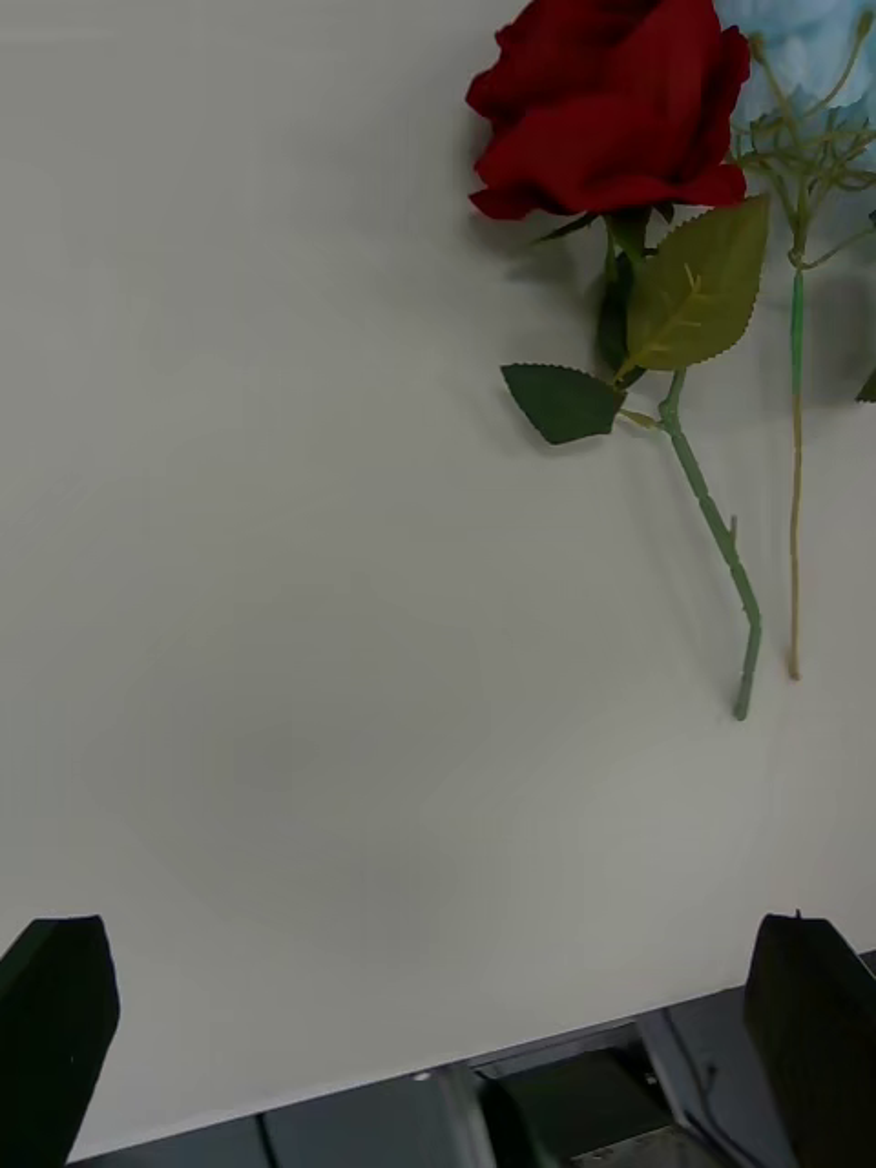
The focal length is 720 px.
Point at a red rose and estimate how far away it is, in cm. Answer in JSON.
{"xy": [570, 106], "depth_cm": 20.3}
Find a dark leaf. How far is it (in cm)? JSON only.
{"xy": [555, 404], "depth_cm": 27.0}
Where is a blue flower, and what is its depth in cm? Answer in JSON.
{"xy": [807, 50], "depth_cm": 22.2}
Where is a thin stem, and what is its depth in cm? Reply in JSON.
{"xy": [670, 420], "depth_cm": 30.3}
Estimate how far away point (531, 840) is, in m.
0.340
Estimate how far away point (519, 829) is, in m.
0.336
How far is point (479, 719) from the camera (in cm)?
31.4
